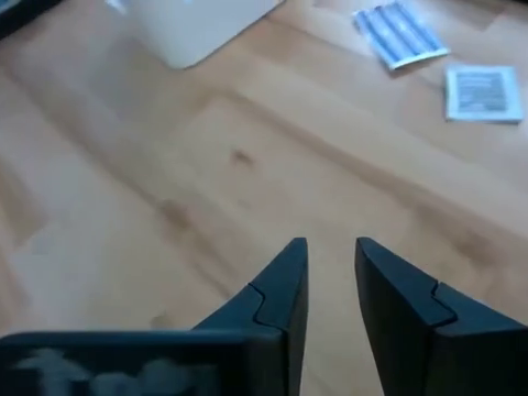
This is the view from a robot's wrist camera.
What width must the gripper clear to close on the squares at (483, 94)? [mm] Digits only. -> 55
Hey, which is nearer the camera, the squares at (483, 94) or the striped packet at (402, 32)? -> squares
